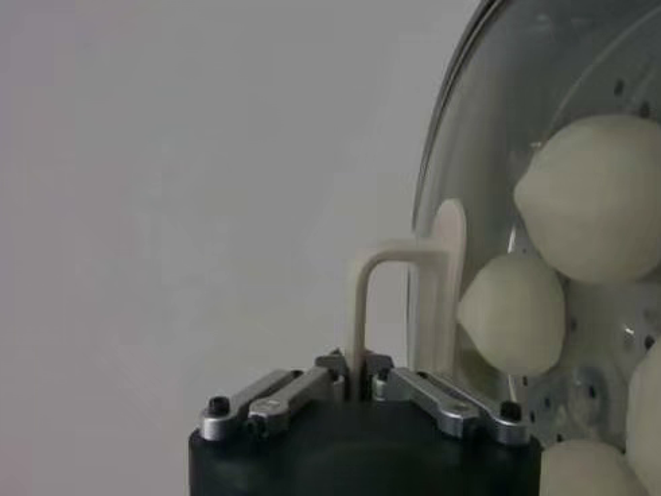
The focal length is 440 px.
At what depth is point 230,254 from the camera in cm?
51.6

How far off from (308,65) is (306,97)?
33mm

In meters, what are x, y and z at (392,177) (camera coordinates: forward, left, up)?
(0.505, -0.071, 0.080)

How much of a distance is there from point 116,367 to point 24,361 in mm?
109

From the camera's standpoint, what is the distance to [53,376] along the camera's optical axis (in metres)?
0.537

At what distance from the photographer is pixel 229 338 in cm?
53.6

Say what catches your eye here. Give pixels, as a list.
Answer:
- cream-white handle [358, 303]
- cover [603, 82]

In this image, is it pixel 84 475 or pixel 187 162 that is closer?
pixel 187 162

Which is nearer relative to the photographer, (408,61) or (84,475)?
(408,61)

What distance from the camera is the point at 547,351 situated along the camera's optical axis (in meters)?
0.243

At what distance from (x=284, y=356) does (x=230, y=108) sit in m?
0.295

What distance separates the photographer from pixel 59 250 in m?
0.507

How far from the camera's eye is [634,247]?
19.1 centimetres

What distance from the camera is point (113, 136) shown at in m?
0.485

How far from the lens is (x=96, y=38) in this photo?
0.459 m

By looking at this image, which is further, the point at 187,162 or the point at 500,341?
the point at 187,162

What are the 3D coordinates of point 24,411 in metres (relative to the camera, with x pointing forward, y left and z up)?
(0.548, 0.379, -0.203)

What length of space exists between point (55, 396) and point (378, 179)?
47.4cm
